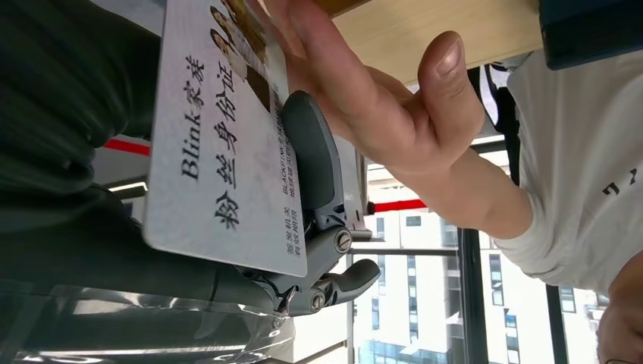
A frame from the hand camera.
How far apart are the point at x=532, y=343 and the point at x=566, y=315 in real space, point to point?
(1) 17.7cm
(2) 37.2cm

2

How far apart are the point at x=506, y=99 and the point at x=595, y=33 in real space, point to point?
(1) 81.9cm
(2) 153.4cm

1

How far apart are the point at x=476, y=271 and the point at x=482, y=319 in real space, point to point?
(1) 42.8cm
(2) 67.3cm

1

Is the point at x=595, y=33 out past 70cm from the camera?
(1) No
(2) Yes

1

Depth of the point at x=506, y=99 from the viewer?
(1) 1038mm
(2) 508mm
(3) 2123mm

1

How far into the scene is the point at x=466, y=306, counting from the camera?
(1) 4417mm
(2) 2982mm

2

